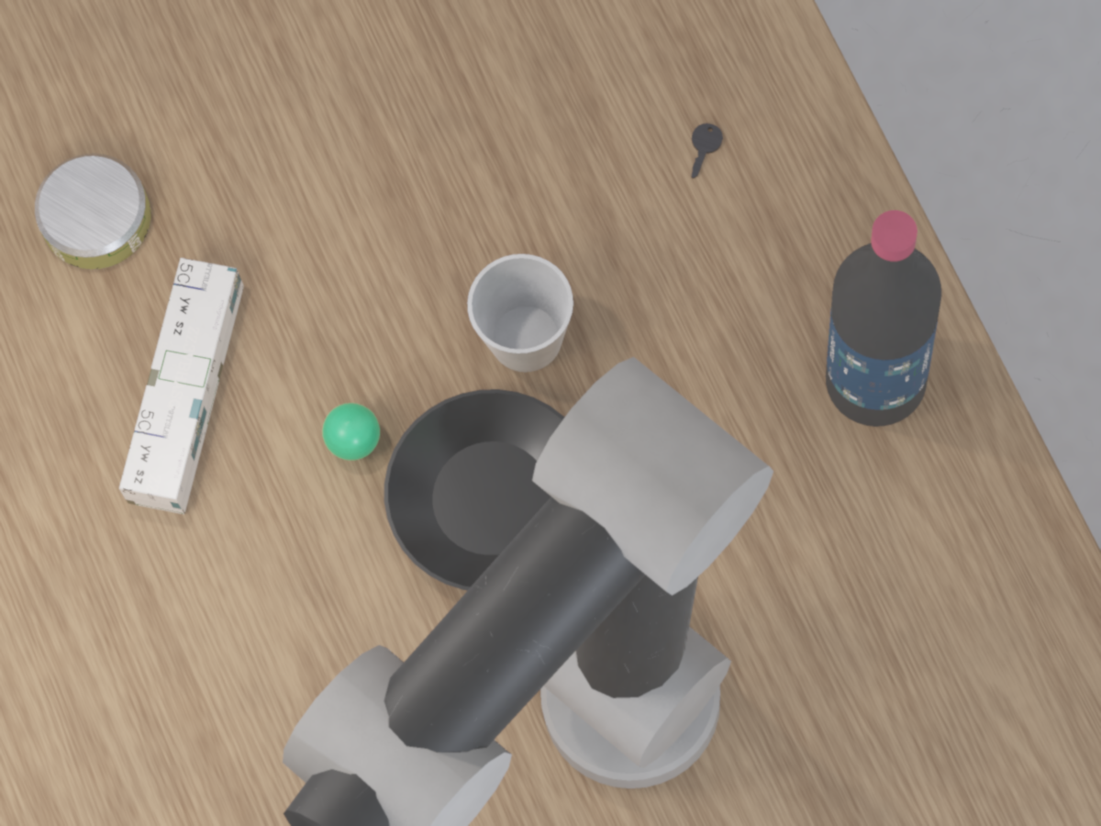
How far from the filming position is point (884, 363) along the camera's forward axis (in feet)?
7.795

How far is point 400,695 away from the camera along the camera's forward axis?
208.4cm

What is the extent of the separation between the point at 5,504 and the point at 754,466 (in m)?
0.753

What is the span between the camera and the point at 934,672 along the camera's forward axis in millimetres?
2449

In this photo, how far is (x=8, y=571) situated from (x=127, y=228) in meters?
0.274

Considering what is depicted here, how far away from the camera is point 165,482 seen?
97.77 inches

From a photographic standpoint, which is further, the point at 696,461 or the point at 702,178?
the point at 702,178

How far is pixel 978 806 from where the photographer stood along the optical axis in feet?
7.927

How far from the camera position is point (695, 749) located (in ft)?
7.896

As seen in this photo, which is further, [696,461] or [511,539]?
[511,539]

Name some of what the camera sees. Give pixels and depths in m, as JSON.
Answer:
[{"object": "bottle", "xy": [883, 325], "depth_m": 2.322}, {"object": "can", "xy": [93, 211], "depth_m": 2.560}]

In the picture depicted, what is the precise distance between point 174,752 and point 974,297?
41.29 inches

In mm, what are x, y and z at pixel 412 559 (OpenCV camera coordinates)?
(-101, 107, 2471)

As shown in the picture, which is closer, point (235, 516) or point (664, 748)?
point (664, 748)

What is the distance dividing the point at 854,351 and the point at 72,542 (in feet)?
1.986

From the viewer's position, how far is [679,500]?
197.3cm

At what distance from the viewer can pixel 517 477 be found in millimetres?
2508

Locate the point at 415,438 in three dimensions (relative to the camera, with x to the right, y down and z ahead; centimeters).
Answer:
(-10.1, 1.9, 250.4)
